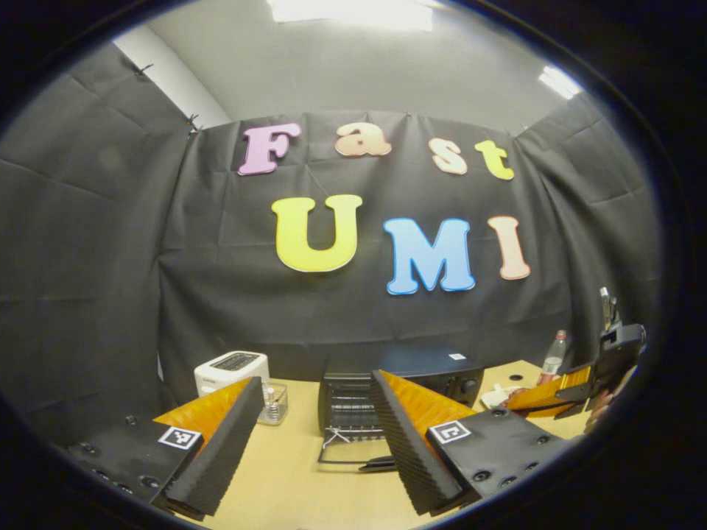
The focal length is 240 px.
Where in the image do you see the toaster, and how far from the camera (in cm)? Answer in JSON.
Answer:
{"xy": [230, 370], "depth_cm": 45.8}

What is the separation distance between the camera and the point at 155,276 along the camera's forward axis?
688 millimetres

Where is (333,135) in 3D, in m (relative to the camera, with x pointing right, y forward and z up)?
(-0.066, 1.034, 0.748)

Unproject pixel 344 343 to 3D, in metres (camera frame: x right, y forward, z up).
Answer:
(-0.025, 0.804, -0.319)

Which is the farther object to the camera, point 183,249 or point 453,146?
point 453,146

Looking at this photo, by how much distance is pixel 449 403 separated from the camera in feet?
0.317

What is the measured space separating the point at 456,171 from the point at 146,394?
1751mm

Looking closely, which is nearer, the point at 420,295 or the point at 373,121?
the point at 420,295

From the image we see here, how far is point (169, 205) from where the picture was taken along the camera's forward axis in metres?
0.790

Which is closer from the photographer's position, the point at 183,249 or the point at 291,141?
the point at 183,249

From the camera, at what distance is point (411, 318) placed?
83.1 centimetres

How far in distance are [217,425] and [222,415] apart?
0.035 ft

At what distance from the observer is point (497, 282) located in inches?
34.14

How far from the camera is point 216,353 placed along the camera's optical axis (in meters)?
0.765

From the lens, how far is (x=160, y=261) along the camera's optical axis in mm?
735

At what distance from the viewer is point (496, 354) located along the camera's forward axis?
0.788 metres

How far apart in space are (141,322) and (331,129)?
1.349m

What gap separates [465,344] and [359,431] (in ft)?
1.899
